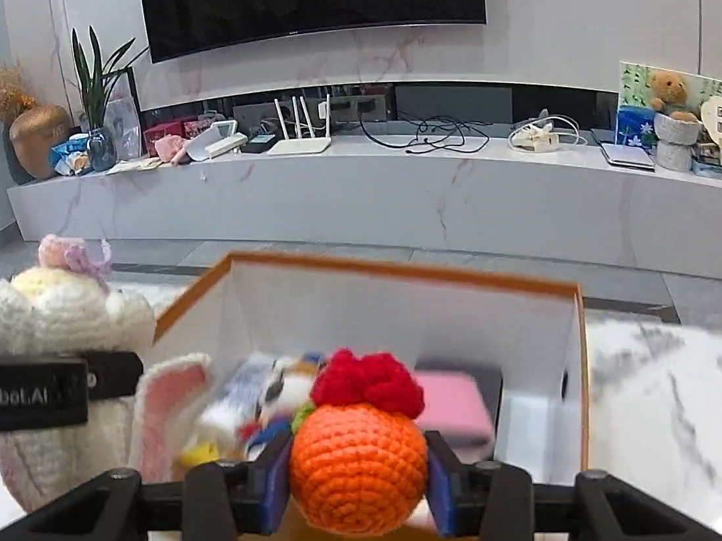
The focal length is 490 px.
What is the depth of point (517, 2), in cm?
121.0
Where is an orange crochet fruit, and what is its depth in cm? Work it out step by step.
Location: (358, 458)
Edge pixels: (358, 403), (358, 534)
Apparent span = 534 - 403 = 131 px
Real span: about 3.3 cm
Depth = focal length * real span / apparent span = 490 * 3.3 / 131 = 12.3 cm
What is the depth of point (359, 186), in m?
1.47
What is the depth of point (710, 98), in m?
1.12
